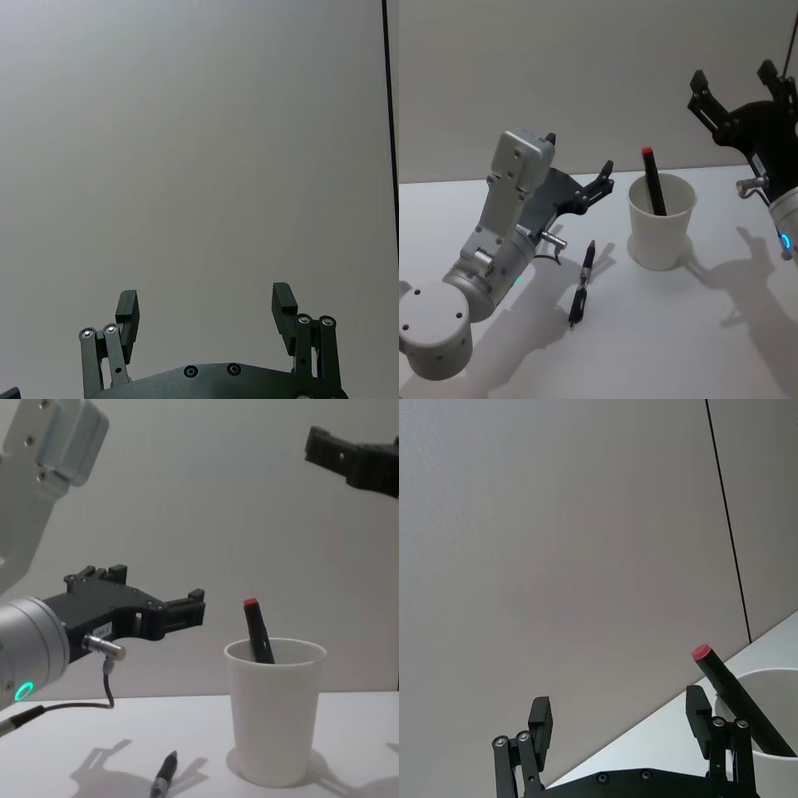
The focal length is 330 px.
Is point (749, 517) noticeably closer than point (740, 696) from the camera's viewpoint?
No

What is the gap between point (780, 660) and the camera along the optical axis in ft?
1.456

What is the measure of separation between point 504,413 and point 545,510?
0.292 ft

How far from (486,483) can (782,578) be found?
17.98 inches

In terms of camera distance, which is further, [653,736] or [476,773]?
[653,736]

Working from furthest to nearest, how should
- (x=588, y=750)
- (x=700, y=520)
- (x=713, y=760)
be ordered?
(x=700, y=520)
(x=588, y=750)
(x=713, y=760)

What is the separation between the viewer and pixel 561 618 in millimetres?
340

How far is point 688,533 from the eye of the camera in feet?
1.333

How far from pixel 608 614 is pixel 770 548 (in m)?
0.291

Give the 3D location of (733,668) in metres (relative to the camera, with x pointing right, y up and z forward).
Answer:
(0.189, -0.097, 0.454)

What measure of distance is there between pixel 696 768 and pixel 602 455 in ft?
1.112

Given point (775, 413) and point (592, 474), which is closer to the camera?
point (592, 474)

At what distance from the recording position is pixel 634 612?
1.256 ft

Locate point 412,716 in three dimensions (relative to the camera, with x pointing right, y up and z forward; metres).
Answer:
(-0.160, -0.101, 0.283)

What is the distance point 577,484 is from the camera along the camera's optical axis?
0.328 m

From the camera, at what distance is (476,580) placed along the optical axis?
11.58 inches

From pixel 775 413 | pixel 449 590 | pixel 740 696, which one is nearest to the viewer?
pixel 740 696

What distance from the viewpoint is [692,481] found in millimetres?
398

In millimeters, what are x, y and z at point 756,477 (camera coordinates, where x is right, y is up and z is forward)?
(222, 171, 452)

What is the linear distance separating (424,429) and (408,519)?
7.2 centimetres

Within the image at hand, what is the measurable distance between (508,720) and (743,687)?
0.222 m

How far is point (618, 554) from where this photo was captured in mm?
361

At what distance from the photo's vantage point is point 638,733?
0.397 meters
